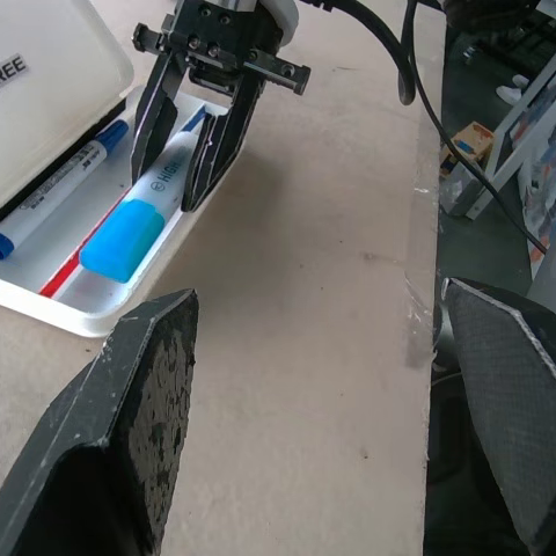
is the blue-capped highlighter at (121, 243) over 1 cm wide yes
How far back from the lens is the blue-capped highlighter at (121, 243)? Answer in a sentence. The range from the camera to the blue-capped highlighter at (121, 243) is 20.7 cm.
